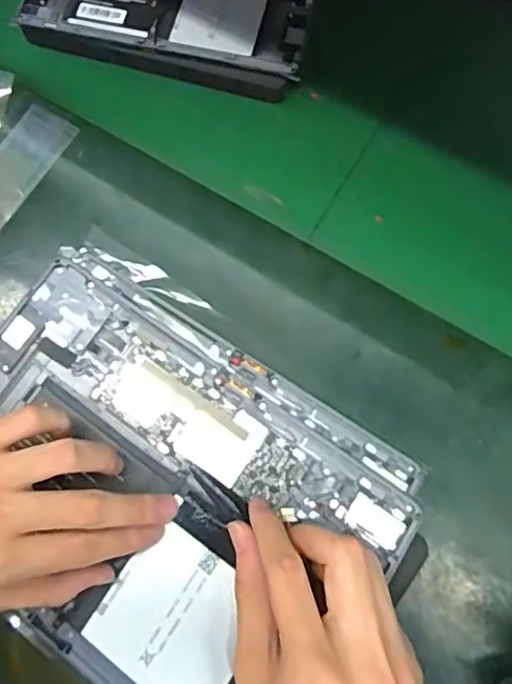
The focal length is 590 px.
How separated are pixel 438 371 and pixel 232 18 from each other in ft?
1.10

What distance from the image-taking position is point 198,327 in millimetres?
387

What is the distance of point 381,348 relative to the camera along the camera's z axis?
17.40 inches

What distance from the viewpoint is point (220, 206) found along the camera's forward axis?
458mm

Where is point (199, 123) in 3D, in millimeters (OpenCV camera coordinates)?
(-51, -191, 474)

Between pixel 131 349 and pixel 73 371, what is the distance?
0.04 m

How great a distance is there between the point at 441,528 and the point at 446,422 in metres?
0.07

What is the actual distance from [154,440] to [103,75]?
331 millimetres

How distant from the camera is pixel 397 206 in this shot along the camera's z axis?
466mm

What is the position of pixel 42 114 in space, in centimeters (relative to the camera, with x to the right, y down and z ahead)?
(-18.5, -19.8, 45.9)

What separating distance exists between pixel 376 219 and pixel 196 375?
211 millimetres

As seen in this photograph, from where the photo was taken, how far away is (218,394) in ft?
1.14

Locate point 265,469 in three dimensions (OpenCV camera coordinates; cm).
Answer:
(0.1, 6.4, 34.4)

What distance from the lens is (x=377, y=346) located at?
1.451 feet

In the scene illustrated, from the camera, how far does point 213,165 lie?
467 millimetres

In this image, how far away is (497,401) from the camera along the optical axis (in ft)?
1.44

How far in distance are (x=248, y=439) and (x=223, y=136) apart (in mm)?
262

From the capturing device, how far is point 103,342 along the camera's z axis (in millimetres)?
351
